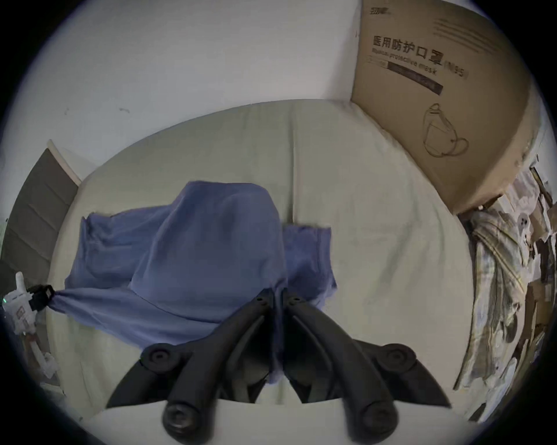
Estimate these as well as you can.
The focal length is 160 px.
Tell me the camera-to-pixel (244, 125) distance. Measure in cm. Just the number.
39.9
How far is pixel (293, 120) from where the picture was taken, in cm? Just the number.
40.3
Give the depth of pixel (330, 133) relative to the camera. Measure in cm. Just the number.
36.0
